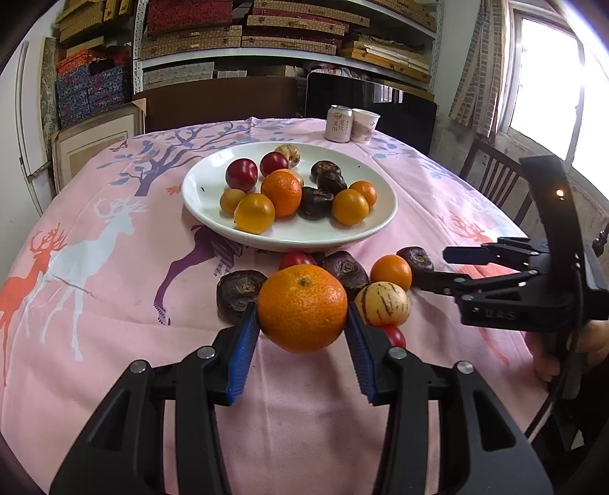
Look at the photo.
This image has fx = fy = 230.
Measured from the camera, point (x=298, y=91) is 107.8 cm away.
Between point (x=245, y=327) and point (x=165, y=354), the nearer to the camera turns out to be point (x=245, y=327).
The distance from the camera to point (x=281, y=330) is 10.2 cm.
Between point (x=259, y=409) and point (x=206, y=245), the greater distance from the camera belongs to point (x=206, y=245).
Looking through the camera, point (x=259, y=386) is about 12.5 cm away.
